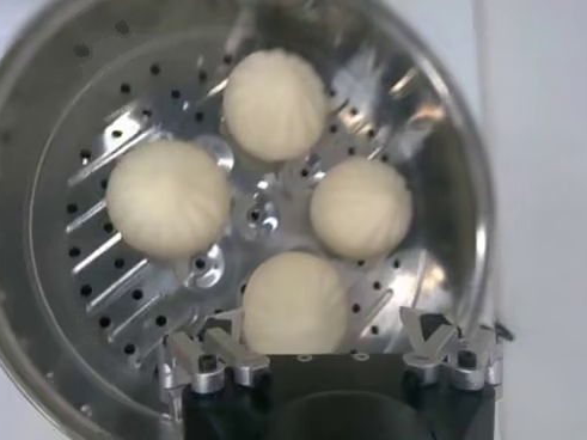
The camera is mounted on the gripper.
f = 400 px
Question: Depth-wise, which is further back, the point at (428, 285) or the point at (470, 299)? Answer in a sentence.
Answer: The point at (428, 285) is further.

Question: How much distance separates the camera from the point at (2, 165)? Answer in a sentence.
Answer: That's 21 cm.

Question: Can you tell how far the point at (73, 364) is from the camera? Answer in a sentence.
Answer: It's about 22 cm away.

